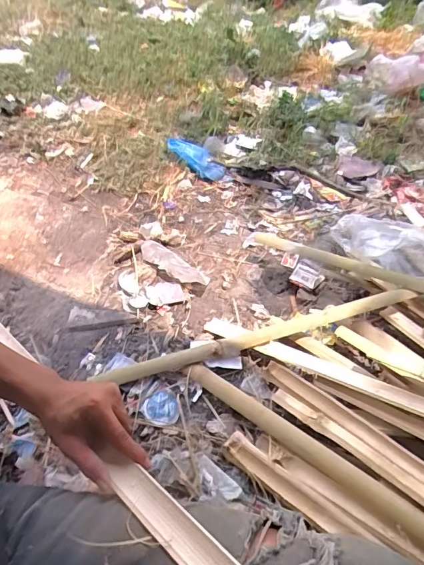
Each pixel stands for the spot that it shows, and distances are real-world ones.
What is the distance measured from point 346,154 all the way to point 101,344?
3.528 feet

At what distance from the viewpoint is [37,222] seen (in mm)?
1133

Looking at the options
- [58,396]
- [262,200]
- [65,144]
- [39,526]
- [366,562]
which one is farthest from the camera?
[65,144]

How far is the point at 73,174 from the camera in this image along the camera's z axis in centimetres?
131.3

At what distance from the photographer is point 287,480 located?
0.679 m

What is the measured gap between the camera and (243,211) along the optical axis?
123.9cm

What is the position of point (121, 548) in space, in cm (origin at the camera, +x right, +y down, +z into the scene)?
(-8.4, 24.5, 38.4)

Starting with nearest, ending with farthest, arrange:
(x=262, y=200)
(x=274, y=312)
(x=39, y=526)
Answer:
(x=39, y=526)
(x=274, y=312)
(x=262, y=200)

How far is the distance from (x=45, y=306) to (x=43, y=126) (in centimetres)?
88.1

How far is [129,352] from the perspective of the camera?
872 millimetres

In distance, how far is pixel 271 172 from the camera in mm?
1342

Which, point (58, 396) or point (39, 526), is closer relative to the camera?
point (39, 526)

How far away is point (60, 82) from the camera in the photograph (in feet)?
5.697

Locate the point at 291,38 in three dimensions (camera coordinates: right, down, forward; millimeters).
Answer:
(390, -1207, 2060)

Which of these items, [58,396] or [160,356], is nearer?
[58,396]

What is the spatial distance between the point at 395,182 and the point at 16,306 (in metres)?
1.206

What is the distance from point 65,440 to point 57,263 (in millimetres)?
672

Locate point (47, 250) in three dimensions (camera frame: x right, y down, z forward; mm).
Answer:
(-422, -81, 1072)

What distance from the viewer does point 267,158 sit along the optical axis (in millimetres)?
1430

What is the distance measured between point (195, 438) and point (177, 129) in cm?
113.0

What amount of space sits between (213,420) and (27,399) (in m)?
0.391

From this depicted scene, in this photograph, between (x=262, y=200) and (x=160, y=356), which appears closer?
(x=160, y=356)

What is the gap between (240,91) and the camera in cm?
173.6
